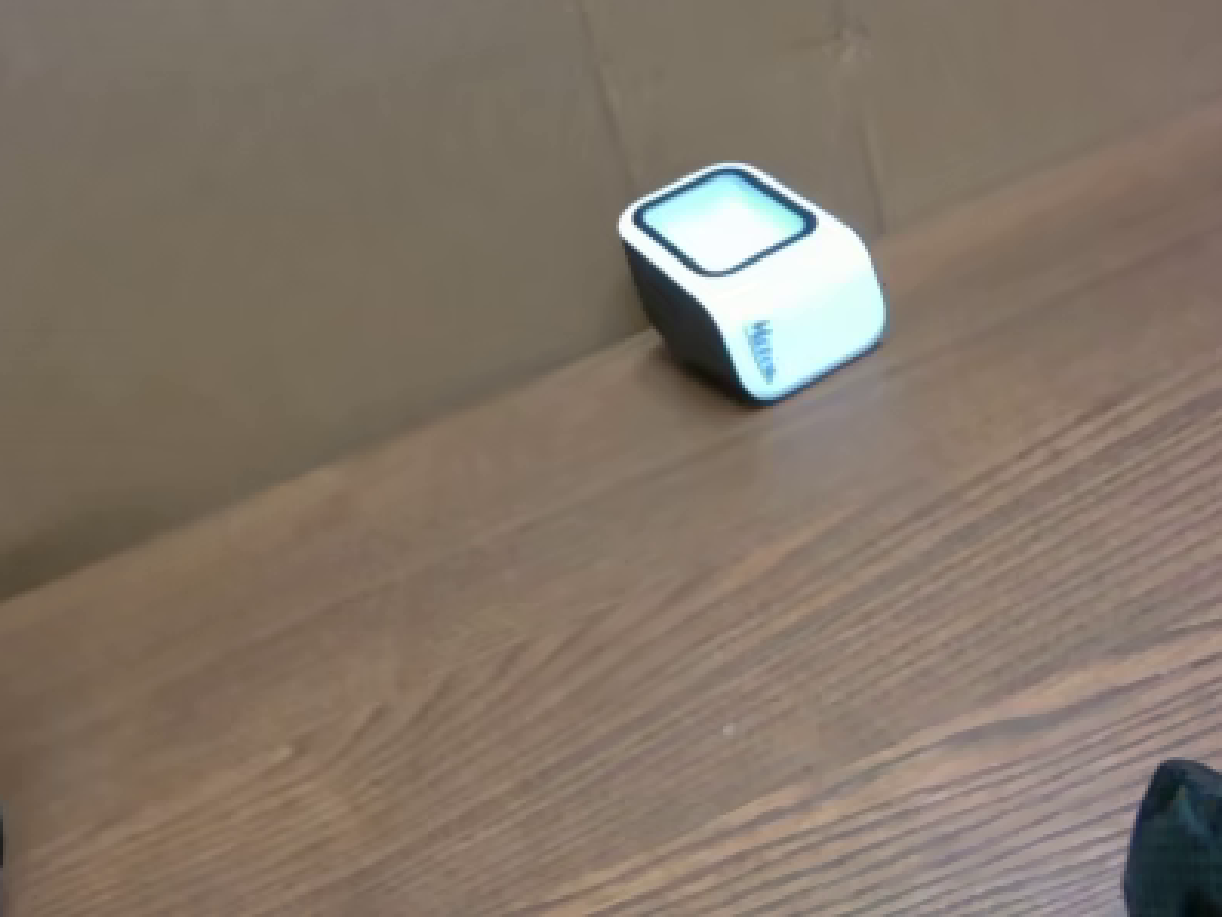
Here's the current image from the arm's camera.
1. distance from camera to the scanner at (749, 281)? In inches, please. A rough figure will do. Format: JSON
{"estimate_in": 19}
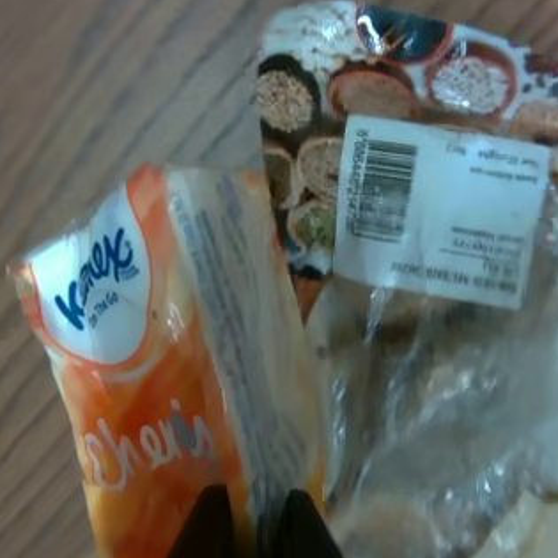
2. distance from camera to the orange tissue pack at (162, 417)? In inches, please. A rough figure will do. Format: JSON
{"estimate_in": 4}
